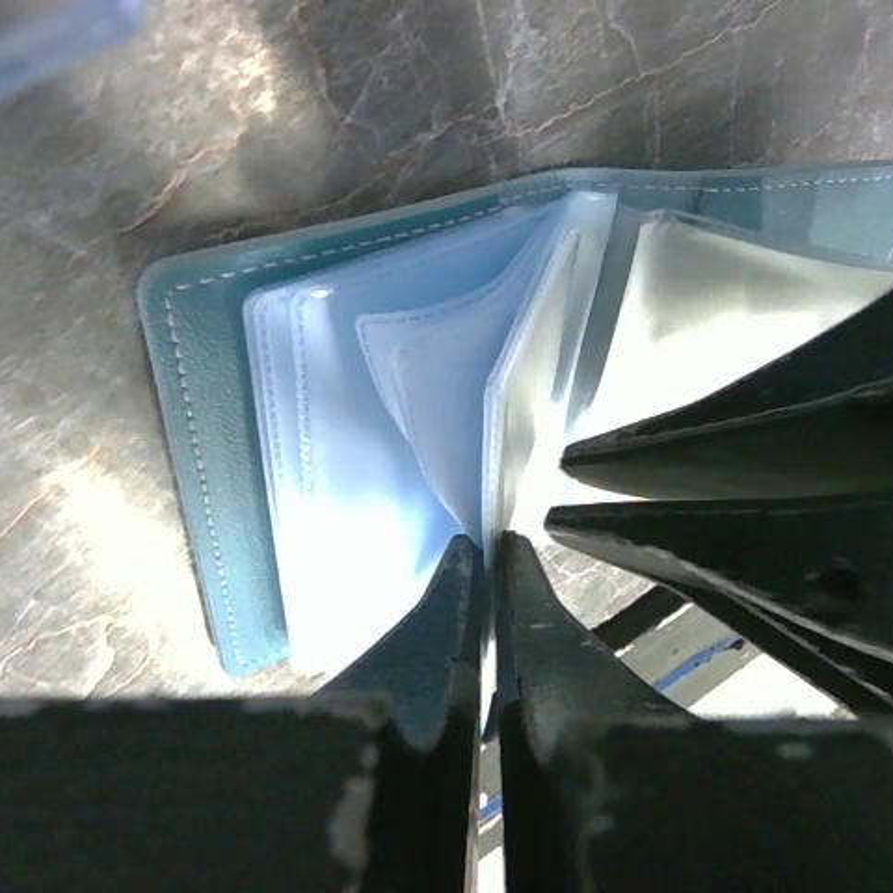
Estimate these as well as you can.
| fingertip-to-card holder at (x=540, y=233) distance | 5.8 cm |
